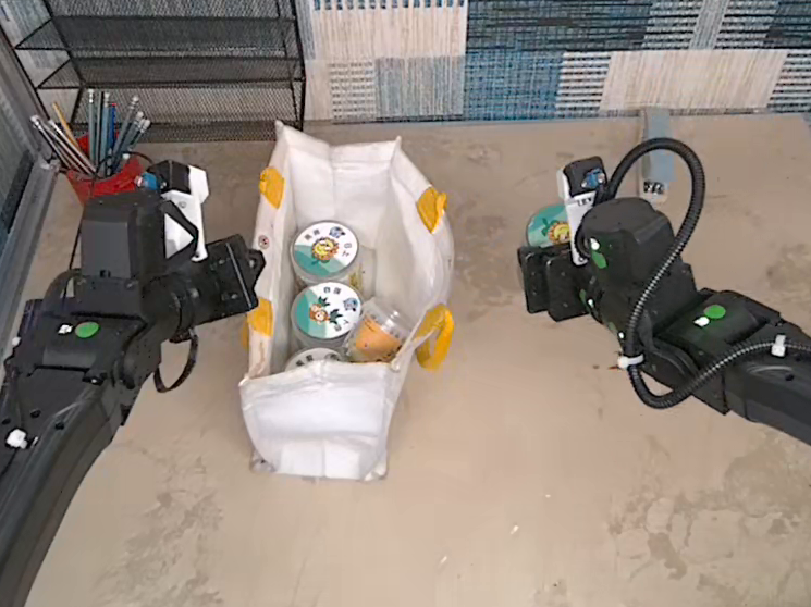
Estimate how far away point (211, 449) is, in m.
0.924
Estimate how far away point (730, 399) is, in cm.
59.1
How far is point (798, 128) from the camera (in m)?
1.240
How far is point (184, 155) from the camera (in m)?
1.206
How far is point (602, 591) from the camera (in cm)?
82.8
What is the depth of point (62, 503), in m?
0.506
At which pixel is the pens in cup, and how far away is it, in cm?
(110, 141), 106.6 cm
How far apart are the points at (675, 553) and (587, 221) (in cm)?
40.8
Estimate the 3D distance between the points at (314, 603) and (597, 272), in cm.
44.5
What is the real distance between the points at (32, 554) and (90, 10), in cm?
81.0
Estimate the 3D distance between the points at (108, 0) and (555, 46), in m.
0.614
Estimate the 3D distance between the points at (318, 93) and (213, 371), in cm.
58.5
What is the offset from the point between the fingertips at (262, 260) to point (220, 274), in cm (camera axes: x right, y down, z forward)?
-1.9, 0.6, -10.1
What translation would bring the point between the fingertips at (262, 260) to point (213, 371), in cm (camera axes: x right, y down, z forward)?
-2.7, 9.2, -9.0
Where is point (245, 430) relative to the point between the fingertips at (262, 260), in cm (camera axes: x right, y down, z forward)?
-1.5, 16.5, -1.3
